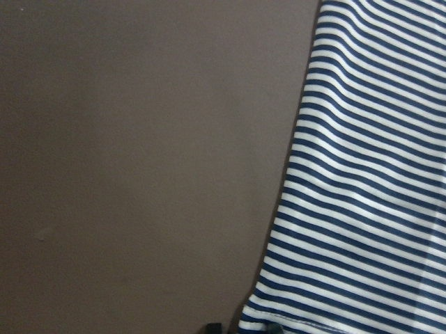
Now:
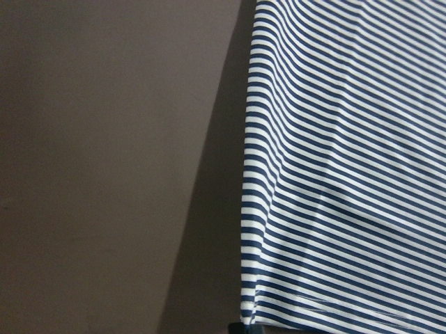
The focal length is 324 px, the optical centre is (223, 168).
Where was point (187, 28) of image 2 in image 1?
[251, 35]
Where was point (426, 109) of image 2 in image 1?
out of view
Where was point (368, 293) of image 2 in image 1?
out of view
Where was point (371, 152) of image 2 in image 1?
out of view
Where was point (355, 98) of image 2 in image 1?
out of view
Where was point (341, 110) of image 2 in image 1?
out of view
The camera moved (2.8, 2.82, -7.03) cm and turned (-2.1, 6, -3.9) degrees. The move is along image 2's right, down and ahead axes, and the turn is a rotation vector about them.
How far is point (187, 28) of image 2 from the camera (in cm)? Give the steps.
In image 1: (251, 35)
Lens distortion: small
Without the rotation = (251, 35) rotated by (2.1, -6, 3.9) degrees = (227, 23)
Parallax in x = 227 − 187 = 40 px
Pixels from centre = 227 − 223 = 4 px
Depth = (focal length × move right − pixels from centre × move ahead) / parallax = (324 × 2.8 − 4 × (-7.03)) / 40 = (907.2 − (-28.12)) / 40 = 935.32 / 40 = 23.4 cm
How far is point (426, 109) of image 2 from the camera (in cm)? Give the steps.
In image 1: out of view, so can't triangulate
Depth by eye ≈ 28.8 cm
